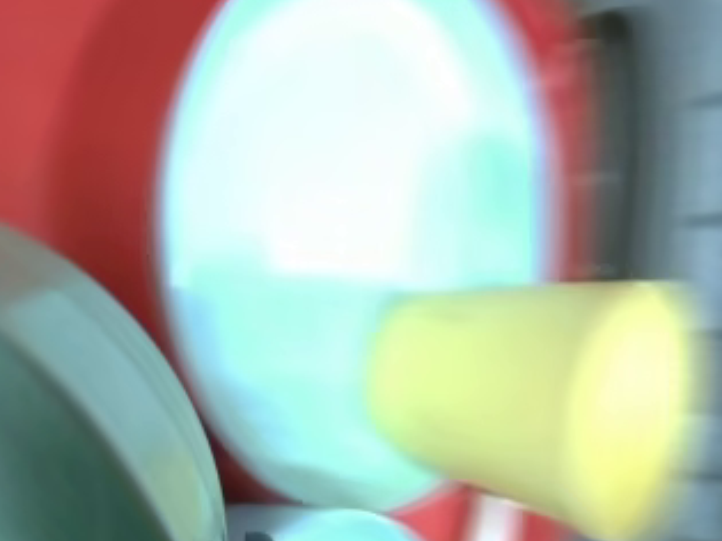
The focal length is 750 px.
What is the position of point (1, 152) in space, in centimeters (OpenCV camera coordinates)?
(-8.5, -2.8, 16.6)

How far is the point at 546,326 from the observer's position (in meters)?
0.21

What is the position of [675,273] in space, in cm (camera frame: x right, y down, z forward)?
(13.9, 0.2, 36.4)

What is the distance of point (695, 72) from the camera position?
0.36m

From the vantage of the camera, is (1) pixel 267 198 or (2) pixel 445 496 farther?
(2) pixel 445 496

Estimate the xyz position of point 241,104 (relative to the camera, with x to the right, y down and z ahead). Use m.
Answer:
(-0.035, -0.049, 0.217)

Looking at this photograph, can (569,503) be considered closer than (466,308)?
Yes

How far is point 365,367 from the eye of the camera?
0.859 ft

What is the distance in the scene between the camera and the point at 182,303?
202mm

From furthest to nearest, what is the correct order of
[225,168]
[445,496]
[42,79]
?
[445,496] → [225,168] → [42,79]

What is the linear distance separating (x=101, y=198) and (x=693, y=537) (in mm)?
309

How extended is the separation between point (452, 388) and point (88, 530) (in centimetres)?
13.6

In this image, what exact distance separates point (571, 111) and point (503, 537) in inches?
7.35

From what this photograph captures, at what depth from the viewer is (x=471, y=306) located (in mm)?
243

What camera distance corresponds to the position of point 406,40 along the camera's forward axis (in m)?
0.27

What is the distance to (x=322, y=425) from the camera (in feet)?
0.81

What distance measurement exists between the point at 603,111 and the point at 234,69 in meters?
0.24

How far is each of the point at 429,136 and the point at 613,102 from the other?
0.483ft

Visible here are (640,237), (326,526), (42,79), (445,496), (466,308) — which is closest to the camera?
(42,79)

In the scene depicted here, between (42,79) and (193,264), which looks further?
(193,264)

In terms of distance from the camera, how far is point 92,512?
0.373 feet

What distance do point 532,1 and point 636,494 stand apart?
0.20 meters

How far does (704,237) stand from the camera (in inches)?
14.09
